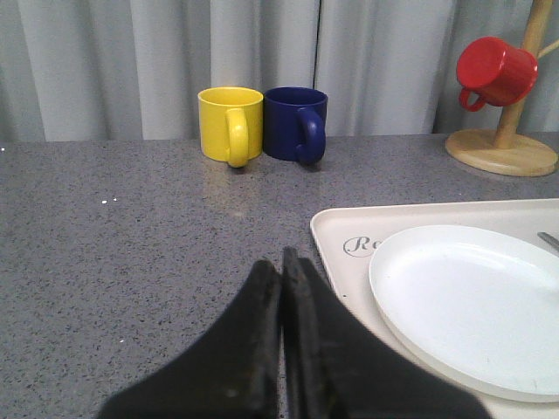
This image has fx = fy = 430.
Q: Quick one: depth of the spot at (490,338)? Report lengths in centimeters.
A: 31.9 cm
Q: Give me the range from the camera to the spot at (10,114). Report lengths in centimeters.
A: 63.9 cm
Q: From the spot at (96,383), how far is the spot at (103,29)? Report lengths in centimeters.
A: 49.3 cm
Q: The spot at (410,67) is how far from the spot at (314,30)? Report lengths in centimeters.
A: 15.7 cm
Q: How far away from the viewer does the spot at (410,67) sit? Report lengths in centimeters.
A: 64.3 cm
